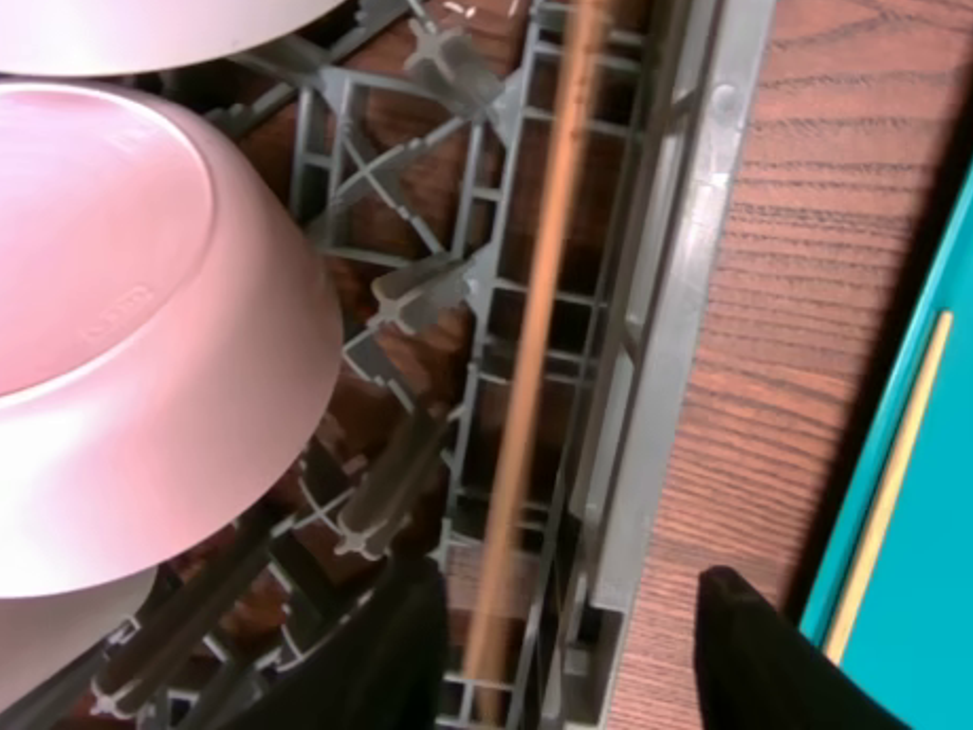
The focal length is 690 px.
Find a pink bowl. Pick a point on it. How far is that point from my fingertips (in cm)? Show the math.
Where the fingertips would meet: pixel (568, 595), depth ≈ 9.5 cm
Pink bowl: pixel (119, 331), depth ≈ 12.3 cm
Ahead = object depth − fingertip depth = 12.3 − 9.5 = 2.8 cm
Right of the fingertips ≈ -8.1 cm
Down from the fingertips ≈ -3.7 cm
Straight-line distance = √(ahead² + right² + down²) = √(2.8² + (-8.1)² + (-3.7)²) = 9.3 cm
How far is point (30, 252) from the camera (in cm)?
12.8
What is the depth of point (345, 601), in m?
0.25
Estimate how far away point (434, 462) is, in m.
0.23
